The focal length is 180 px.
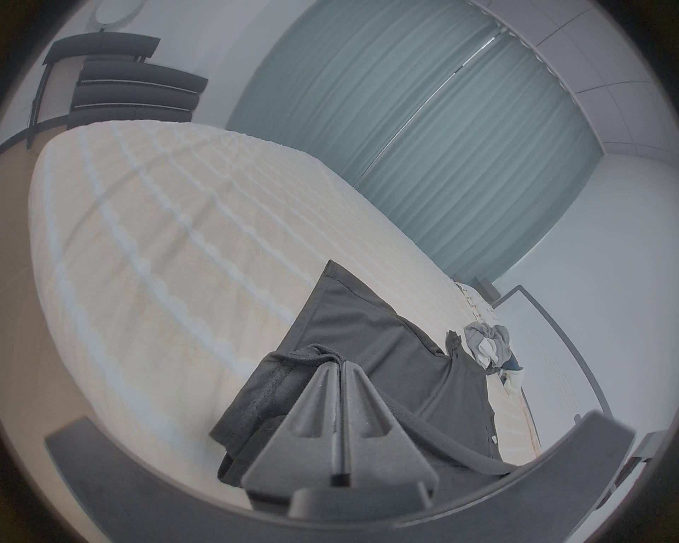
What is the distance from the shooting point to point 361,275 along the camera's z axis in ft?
1.278

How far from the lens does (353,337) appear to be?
22.6 cm

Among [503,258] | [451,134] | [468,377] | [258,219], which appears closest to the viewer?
[258,219]

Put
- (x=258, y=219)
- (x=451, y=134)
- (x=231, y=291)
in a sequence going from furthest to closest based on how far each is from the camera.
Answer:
1. (x=451, y=134)
2. (x=258, y=219)
3. (x=231, y=291)

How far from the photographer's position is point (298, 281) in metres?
0.254

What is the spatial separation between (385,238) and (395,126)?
1178 millimetres

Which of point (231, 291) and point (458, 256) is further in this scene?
point (458, 256)

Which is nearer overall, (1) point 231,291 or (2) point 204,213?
(1) point 231,291

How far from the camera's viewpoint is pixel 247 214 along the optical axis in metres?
0.276

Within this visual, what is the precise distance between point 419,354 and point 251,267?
0.992 ft

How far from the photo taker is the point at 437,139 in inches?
46.51

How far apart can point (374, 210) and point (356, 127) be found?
860 millimetres

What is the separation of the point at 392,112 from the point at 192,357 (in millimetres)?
1824

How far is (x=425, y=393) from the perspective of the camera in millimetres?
236

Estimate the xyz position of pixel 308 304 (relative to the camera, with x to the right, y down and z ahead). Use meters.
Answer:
(-0.039, 0.041, 0.230)

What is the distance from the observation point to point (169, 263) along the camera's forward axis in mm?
143

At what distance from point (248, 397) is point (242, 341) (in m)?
0.053

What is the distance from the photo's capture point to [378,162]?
4.571ft

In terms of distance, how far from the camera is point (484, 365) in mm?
497

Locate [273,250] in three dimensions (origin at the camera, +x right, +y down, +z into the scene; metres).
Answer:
(-0.097, -0.032, 0.263)

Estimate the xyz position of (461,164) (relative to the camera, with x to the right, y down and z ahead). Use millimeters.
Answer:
(1015, -891, 1210)

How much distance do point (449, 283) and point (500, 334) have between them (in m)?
0.665
